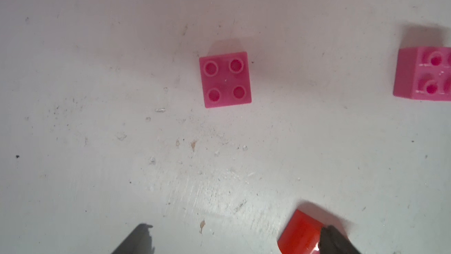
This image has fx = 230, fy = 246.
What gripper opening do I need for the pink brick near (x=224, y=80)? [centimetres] 3.1 centimetres.
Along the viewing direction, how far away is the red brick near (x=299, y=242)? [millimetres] 171 millimetres.
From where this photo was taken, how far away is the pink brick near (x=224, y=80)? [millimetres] 151 millimetres.
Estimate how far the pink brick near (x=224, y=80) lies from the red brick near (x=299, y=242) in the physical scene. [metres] 0.125 metres.
